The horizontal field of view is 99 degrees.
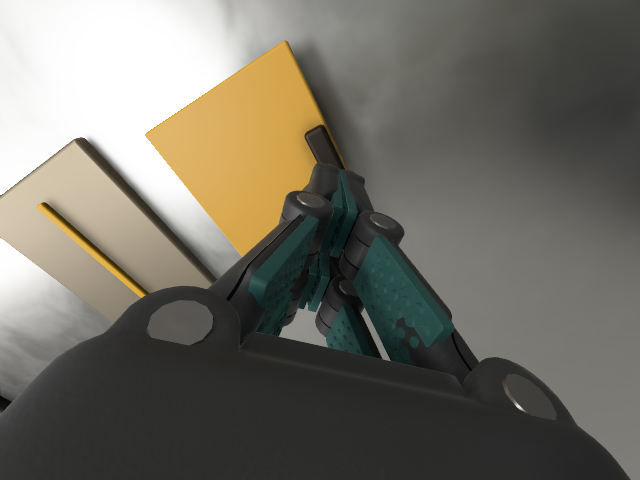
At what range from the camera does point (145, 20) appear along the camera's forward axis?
0.16m

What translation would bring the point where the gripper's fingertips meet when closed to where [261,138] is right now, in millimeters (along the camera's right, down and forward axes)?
(-38, -58, 41)

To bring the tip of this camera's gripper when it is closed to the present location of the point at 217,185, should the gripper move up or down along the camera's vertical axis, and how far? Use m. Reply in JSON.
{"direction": "up", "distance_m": 0.032}

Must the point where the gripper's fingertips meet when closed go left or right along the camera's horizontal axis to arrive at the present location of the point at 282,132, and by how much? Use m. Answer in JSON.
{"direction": "left", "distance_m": 0.025}

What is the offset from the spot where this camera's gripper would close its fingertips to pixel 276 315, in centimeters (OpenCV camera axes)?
(-1.5, 2.9, -4.5)

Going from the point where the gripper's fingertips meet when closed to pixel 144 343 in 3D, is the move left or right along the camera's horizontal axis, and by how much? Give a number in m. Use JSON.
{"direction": "left", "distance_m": 0.023}

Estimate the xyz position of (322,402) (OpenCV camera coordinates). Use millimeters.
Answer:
(0, 19, 32)

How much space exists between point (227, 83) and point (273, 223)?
0.300 ft

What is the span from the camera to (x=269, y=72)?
5.95 inches

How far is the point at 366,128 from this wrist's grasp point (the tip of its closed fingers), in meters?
0.10

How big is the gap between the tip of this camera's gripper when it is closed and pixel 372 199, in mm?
98

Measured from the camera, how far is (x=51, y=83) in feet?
0.58

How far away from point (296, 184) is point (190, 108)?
77 mm

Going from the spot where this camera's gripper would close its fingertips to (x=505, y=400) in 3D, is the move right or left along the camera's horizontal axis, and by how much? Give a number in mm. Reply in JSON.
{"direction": "right", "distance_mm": 28}

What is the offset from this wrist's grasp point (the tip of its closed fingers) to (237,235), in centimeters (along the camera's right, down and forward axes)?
(-6.5, 0.2, 7.8)

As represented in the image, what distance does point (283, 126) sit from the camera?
166mm

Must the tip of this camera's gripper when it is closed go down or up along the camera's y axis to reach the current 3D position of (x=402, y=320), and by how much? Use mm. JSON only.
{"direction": "down", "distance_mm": 25}

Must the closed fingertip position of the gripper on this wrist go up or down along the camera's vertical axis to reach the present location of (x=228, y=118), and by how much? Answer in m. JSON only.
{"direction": "up", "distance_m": 0.068}

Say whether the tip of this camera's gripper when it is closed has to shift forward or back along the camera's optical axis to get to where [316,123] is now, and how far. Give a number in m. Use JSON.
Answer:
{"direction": "forward", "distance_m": 0.035}

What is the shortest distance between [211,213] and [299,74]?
0.11 m
